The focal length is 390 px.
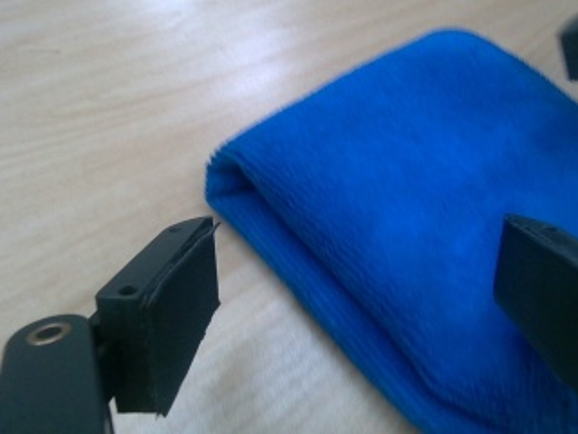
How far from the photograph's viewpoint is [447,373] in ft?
0.35

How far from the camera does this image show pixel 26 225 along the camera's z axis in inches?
6.21

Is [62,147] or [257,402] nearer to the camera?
[257,402]

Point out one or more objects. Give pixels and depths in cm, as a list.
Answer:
- cloth [439, 198]: 13.9 cm

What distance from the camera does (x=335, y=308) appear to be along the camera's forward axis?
5.03 inches

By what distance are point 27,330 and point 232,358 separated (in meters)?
0.07

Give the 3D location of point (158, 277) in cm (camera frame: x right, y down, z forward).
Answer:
(-2.4, 1.1, 7.3)

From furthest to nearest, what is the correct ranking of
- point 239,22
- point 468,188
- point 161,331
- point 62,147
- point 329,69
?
point 239,22, point 329,69, point 62,147, point 468,188, point 161,331

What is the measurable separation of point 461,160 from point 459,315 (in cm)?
6.5

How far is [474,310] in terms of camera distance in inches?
4.47

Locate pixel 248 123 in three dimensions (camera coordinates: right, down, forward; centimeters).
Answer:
(-1.9, -4.5, 19.1)

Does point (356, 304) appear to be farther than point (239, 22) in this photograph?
No

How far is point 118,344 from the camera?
0.222 feet

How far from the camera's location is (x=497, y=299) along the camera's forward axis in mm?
93

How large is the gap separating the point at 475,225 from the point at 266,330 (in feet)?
0.27

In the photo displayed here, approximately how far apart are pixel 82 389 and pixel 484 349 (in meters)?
0.10

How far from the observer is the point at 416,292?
11.7 centimetres

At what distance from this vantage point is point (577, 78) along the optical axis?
0.496 feet
